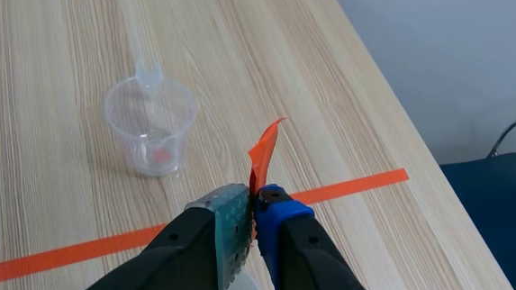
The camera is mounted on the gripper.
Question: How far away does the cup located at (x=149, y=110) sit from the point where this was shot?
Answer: About 46.8 cm

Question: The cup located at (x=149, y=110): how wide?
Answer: About 10.0 cm

